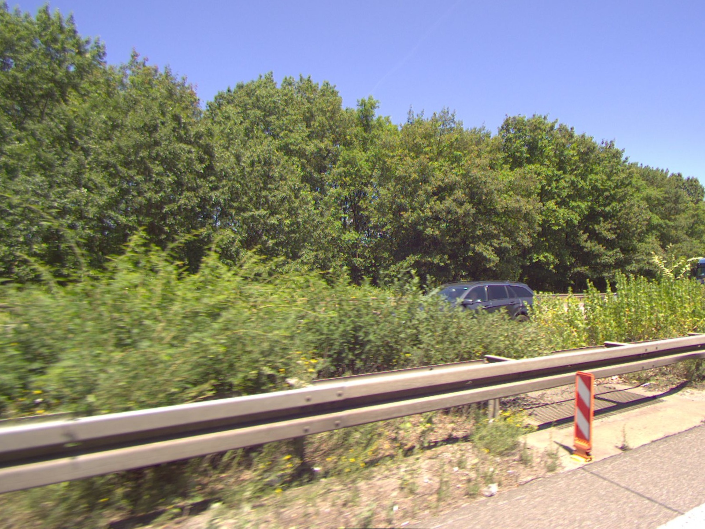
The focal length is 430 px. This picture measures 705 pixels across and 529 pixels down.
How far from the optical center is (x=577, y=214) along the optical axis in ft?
156

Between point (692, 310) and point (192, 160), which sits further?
point (192, 160)

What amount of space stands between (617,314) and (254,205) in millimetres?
25841

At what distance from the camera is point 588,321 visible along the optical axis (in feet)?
23.1

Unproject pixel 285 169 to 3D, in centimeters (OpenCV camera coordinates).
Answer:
(-518, -712, 3419)

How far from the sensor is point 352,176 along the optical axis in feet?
144

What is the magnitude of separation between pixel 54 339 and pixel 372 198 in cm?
3827

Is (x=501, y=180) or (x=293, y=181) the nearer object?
(x=293, y=181)

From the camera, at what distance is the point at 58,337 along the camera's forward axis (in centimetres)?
333

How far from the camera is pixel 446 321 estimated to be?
14.4 ft

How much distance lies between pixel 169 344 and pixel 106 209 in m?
21.9

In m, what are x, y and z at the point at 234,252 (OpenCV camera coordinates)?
(-7.22, -0.68, 27.40)

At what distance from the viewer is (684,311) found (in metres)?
6.25

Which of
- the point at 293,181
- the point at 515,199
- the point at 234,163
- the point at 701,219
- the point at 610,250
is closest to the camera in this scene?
the point at 234,163

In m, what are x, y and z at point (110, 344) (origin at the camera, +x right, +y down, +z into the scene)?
(-1.63, 0.52, 3.05)

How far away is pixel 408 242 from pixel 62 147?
28.4 metres

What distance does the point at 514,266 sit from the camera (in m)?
43.5

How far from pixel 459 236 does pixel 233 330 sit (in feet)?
134

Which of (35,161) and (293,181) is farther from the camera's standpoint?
(293,181)

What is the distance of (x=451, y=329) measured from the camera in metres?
4.10

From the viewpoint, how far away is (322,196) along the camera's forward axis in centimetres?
4138

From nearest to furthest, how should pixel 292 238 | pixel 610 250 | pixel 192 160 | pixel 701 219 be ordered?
pixel 192 160
pixel 292 238
pixel 610 250
pixel 701 219

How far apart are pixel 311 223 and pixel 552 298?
26.3 m
